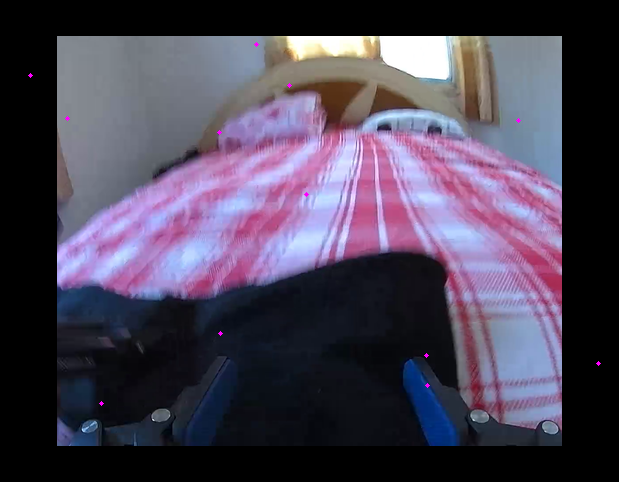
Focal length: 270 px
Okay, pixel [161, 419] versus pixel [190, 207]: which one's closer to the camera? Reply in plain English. From the camera's viewpoint, the closer of pixel [161, 419] and pixel [190, 207] is pixel [161, 419].
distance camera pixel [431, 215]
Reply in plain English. Along the camera's viewing axis, pixel [431, 215] is 33.5 cm out.
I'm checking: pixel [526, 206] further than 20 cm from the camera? Yes
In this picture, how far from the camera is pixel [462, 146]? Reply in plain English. Pixel [462, 146] sits 99.4 cm from the camera.
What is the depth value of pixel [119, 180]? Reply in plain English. Along the camera's viewing axis, pixel [119, 180] is 158.6 cm out.
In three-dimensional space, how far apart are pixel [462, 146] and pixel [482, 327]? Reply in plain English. A straight line from pixel [462, 146] to pixel [482, 327] would be 113.2 cm long.
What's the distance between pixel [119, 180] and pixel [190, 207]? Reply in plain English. From pixel [119, 180] to pixel [190, 207] it is 162.0 cm.
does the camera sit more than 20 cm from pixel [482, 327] No
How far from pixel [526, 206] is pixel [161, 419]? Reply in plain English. Taking depth into account, pixel [161, 419] and pixel [526, 206] are 56.2 cm apart.
